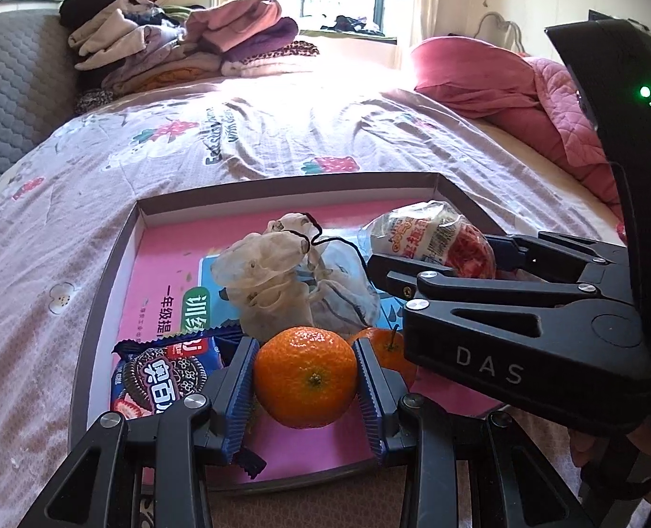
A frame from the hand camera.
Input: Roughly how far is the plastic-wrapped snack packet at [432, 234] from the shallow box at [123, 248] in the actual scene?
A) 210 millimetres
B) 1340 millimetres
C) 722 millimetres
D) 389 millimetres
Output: A) 210 millimetres
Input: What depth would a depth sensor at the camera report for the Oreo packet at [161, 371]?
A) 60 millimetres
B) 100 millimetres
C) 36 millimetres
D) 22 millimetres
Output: B) 100 millimetres
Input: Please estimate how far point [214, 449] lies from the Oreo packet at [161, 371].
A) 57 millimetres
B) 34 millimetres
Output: A) 57 millimetres
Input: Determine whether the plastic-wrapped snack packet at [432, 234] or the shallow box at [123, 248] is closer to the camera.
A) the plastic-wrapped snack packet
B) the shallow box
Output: A) the plastic-wrapped snack packet
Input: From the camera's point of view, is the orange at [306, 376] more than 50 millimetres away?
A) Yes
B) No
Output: A) Yes
